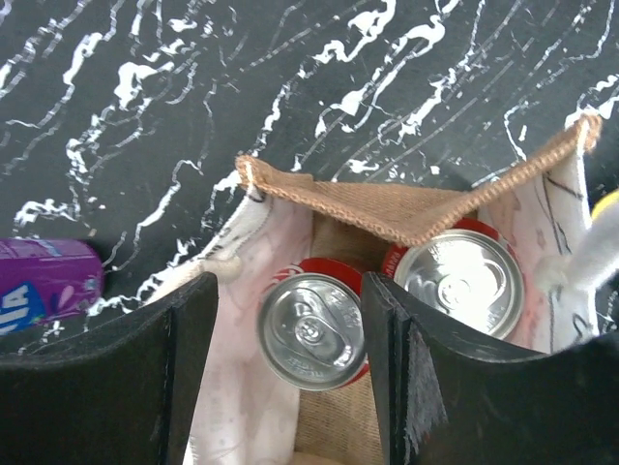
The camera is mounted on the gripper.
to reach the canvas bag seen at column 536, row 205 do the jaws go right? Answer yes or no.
Yes.
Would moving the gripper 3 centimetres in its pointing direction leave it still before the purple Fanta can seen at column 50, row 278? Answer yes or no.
Yes.
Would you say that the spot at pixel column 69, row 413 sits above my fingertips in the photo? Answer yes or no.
No.
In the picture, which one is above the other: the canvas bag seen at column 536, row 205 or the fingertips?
The canvas bag seen at column 536, row 205.
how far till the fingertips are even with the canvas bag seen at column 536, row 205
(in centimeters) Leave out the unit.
2.8
